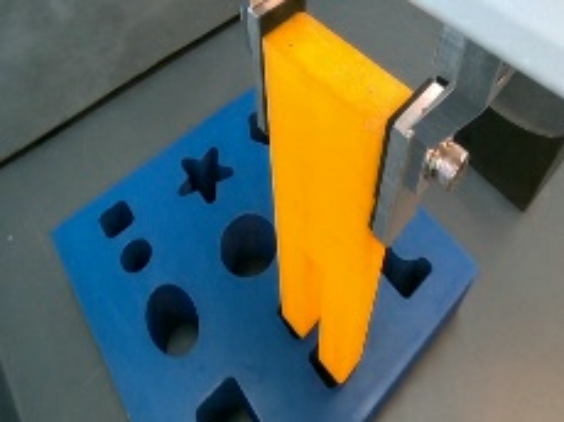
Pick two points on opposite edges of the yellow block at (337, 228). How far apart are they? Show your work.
Real size ≈ 14.6 cm
Edge pixels: (337, 38), (337, 379)
Size in pixels = 379 - 38 = 341 px
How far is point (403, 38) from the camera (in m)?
0.478
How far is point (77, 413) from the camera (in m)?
0.279
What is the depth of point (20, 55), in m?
0.379
